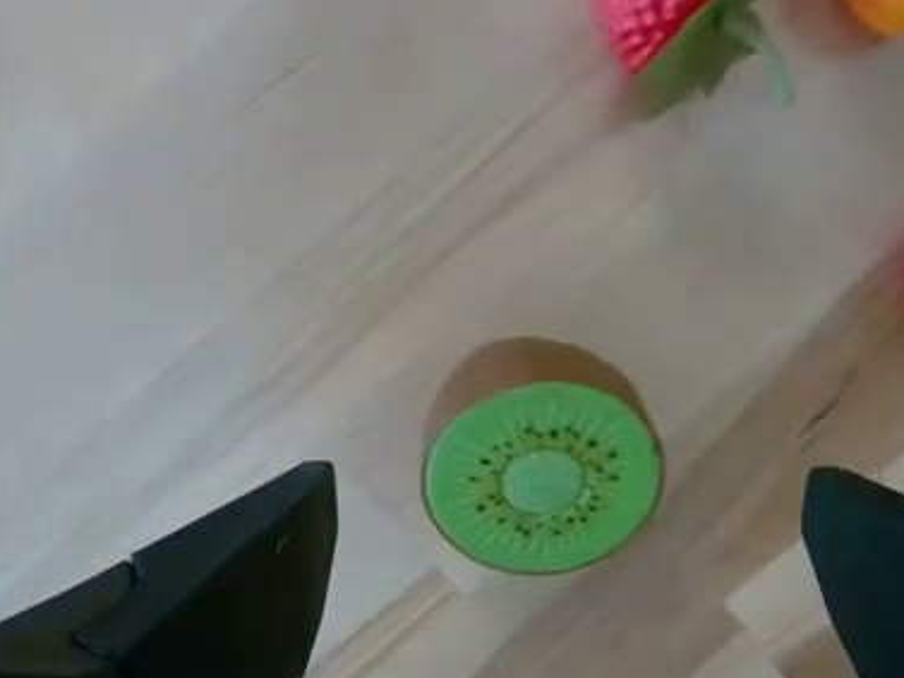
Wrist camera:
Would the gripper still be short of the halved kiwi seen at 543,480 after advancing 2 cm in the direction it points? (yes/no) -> yes
